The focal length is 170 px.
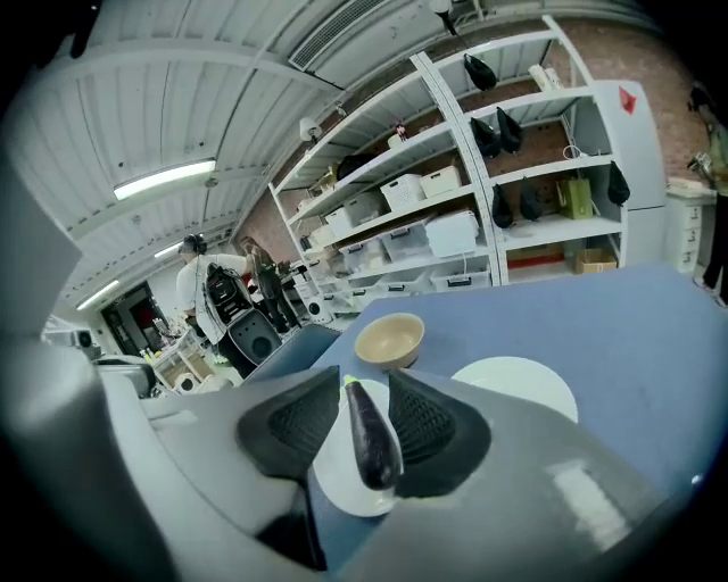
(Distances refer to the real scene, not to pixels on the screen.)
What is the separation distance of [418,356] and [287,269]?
3136mm

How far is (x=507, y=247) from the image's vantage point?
902 mm

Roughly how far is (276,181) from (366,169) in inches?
88.47

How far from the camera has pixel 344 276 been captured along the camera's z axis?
70.65 inches

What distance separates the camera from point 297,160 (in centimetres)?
210.1

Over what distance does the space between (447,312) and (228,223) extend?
5034 millimetres

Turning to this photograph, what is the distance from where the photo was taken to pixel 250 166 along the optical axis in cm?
225.5

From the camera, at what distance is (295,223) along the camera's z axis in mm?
1915

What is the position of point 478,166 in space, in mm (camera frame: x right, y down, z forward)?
(671, -701, 779)

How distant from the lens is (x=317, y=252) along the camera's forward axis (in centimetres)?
183.3

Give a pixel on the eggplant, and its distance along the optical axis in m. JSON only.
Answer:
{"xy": [370, 438], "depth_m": 0.134}

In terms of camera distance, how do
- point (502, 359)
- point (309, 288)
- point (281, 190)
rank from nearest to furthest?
point (502, 359)
point (281, 190)
point (309, 288)

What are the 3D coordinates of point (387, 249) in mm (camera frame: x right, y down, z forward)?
(196, -308, 1439)

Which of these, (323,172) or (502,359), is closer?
(502,359)

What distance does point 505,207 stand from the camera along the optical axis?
78.2cm

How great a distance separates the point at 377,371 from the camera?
0.889 ft

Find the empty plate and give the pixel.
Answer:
(519, 384)

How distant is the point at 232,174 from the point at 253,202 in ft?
3.155

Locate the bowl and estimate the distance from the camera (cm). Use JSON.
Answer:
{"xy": [388, 338], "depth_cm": 30.9}
